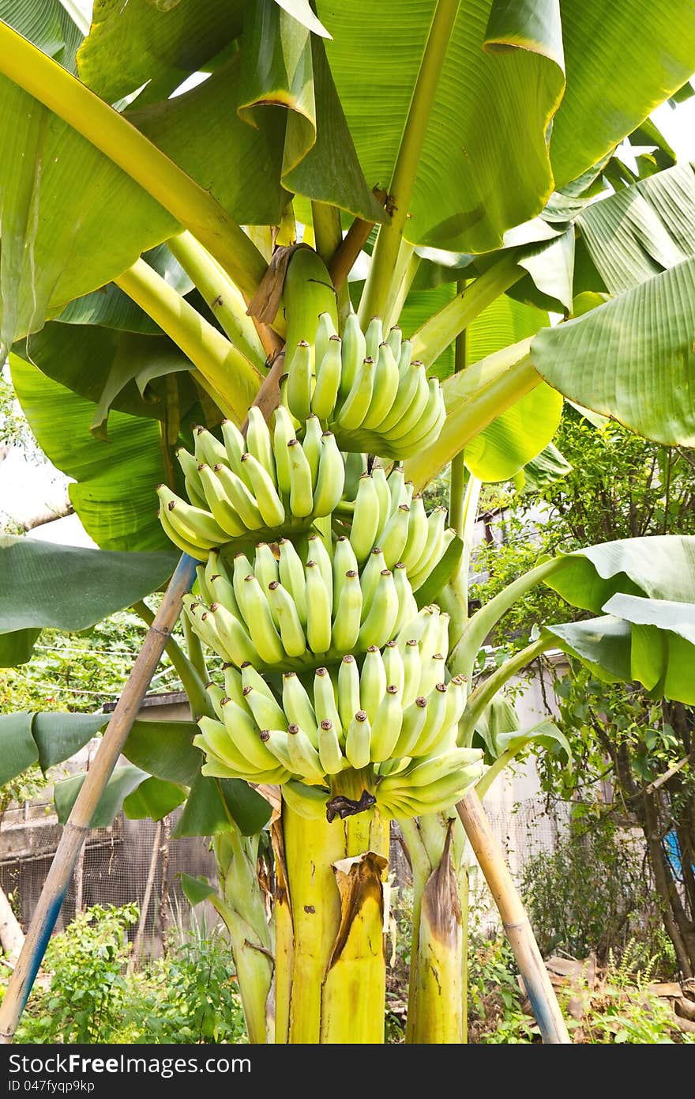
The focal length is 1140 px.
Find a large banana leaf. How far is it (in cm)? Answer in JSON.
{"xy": [99, 461], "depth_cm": 242.4}
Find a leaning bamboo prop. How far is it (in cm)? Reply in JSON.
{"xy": [512, 920], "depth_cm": 190.7}
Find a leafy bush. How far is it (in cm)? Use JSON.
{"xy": [133, 997], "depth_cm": 346.2}
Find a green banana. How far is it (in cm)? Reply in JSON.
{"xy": [282, 450], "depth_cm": 149.8}
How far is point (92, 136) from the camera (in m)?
1.595
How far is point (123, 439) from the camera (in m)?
2.420
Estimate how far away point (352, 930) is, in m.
1.569
